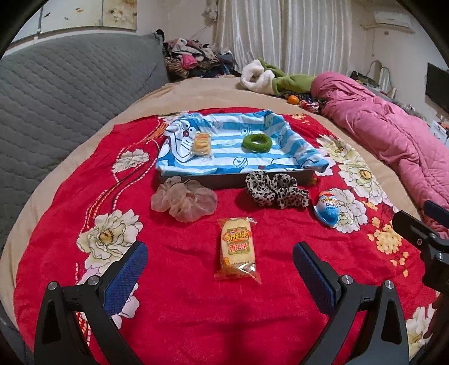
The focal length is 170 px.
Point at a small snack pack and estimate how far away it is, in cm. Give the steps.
Pixel: (201, 143)
Edges: (192, 144), (211, 144)
Span in the image = 211 - 192 = 19 px
Physical span: about 4.2 cm
Distance from the camera = focal length * physical span / span in the image = 170 * 4.2 / 19 = 37.6 cm
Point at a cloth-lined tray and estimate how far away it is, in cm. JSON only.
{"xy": [224, 180], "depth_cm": 31.0}
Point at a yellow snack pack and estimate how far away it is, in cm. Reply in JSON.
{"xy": [238, 249], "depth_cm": 19.9}
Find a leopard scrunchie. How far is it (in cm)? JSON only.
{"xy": [276, 189], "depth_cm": 27.3}
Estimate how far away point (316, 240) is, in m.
0.232
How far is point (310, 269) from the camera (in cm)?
8.2
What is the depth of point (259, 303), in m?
0.163
